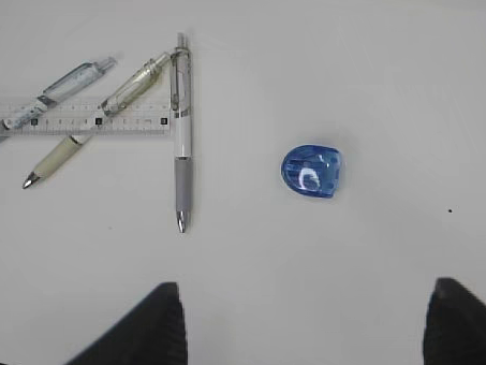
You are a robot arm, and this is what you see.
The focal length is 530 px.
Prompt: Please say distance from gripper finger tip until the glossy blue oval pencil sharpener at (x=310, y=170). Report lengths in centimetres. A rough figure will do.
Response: 25 centimetres

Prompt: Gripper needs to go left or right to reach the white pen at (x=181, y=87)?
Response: left

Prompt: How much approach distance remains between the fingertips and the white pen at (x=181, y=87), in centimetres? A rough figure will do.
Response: 29 centimetres

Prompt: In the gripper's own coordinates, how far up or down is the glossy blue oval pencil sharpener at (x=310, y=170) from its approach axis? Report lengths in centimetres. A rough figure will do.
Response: down 7 centimetres

